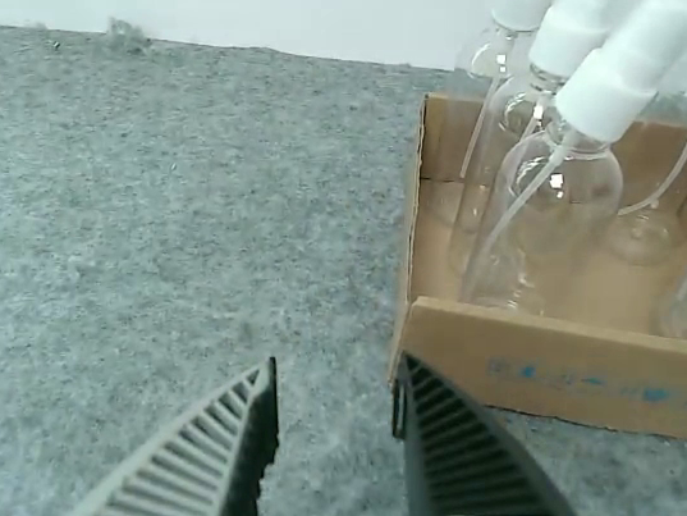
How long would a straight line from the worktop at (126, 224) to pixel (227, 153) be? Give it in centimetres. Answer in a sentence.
As the crow flies, the worktop at (126, 224) to pixel (227, 153) is 9 centimetres.
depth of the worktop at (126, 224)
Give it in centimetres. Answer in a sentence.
The range from the camera to the worktop at (126, 224) is 34 centimetres.
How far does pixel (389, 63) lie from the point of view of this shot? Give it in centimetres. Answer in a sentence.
Pixel (389, 63) has a depth from the camera of 53 centimetres.
